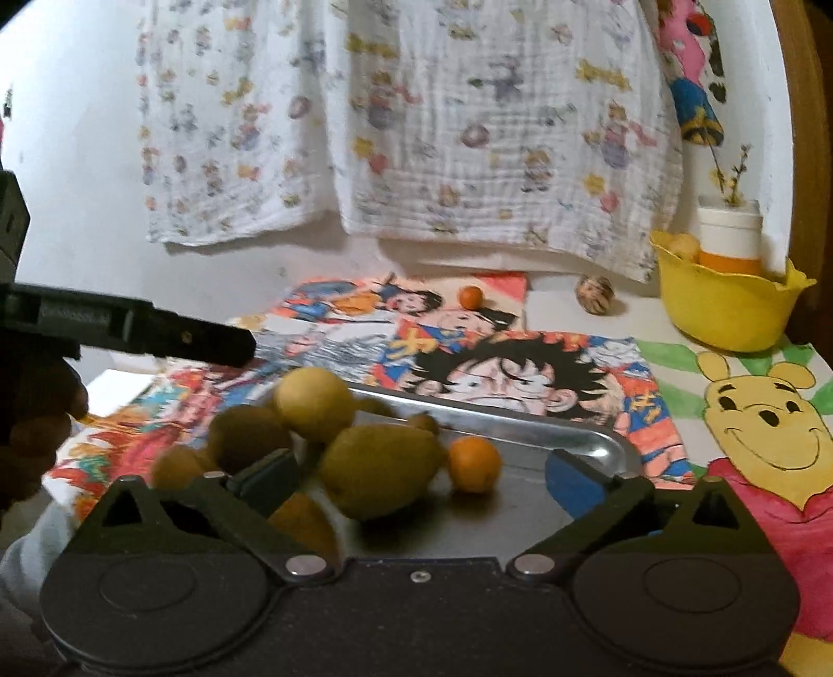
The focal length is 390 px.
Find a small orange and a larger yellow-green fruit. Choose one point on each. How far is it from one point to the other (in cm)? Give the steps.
Small orange: pixel (474, 465), depth ≈ 21.7 cm
Larger yellow-green fruit: pixel (380, 469), depth ≈ 19.4 cm
Gap in the image plane ≈ 5.1 cm
Depth gap = 21.7 - 19.4 = 2.3 cm
Straight-line distance = sqrt(gap in the image plane^2 + depth gap^2) = sqrt(5.1^2 + 2.3^2) = 5.6 cm
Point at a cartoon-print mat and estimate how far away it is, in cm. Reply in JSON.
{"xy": [750, 417], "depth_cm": 24.5}
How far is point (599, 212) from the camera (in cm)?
43.4
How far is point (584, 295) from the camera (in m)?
0.446
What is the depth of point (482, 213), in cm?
49.0
